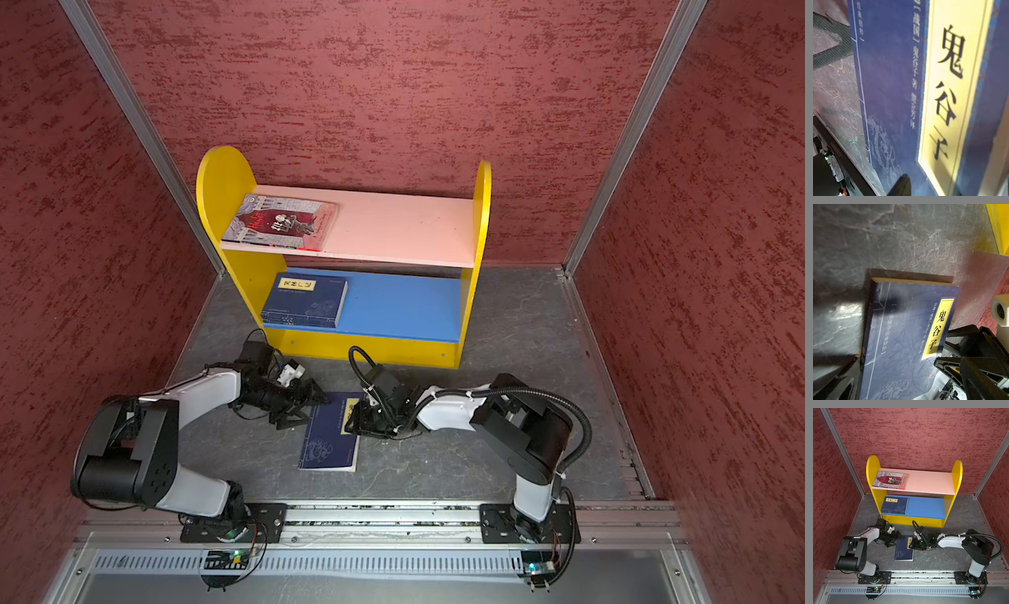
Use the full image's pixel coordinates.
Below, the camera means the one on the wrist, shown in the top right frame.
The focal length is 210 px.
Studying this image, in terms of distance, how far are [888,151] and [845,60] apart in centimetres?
9.8

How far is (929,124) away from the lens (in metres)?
0.102

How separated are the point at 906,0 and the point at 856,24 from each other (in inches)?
2.47

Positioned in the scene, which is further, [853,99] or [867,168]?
[867,168]

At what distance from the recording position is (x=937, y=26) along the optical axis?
7.8 centimetres

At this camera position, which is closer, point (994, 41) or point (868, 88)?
point (994, 41)

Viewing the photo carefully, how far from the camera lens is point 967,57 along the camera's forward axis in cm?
7.0

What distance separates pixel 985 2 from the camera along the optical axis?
0.058 m

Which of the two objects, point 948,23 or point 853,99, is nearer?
point 948,23

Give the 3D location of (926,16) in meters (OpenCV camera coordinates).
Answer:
(0.006, -0.031, 0.082)

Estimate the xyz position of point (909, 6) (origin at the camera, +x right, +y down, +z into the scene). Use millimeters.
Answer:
(-1, -37, 90)

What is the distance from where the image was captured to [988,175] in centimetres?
8.1

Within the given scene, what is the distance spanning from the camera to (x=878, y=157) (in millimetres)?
172

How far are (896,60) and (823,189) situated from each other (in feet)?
0.860

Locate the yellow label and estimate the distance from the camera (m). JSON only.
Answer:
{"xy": [958, 68], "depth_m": 0.075}

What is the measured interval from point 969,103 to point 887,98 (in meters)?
0.067

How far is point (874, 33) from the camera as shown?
124 millimetres

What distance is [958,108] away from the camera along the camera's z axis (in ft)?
0.270
